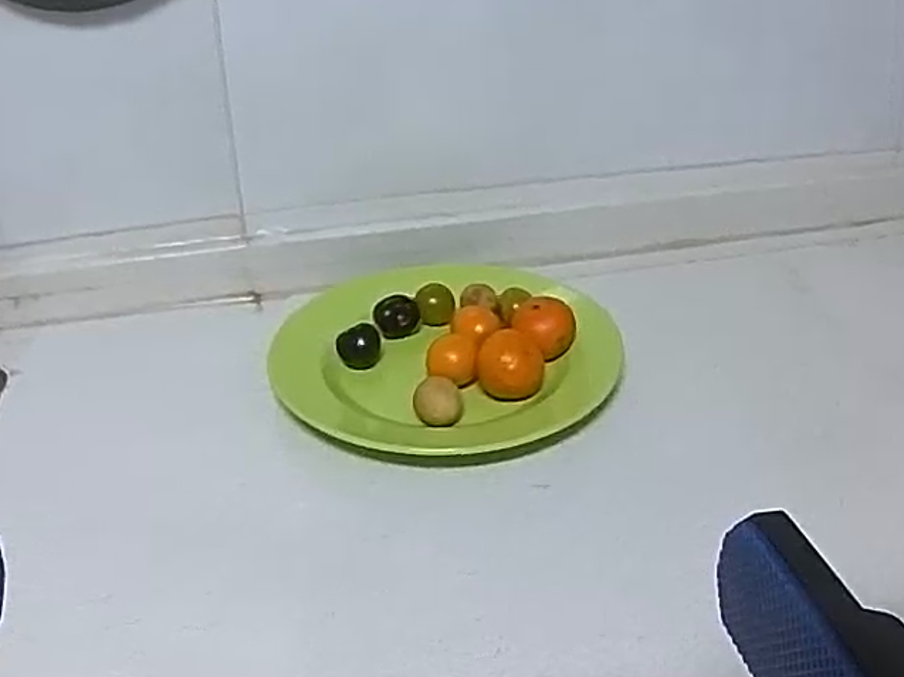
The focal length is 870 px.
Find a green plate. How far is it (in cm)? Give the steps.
Location: (351, 405)
Endpoints: (267, 361), (622, 361)
Size in pixels = 622 - 267 = 355 px
Actual size ≈ 21.7 cm
Distance from the camera = focal length × actual size / size in pixels = 870 × 21.7 / 355 = 53.2 cm
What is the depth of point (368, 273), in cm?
66.0
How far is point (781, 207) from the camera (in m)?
0.675
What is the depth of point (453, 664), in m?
0.336
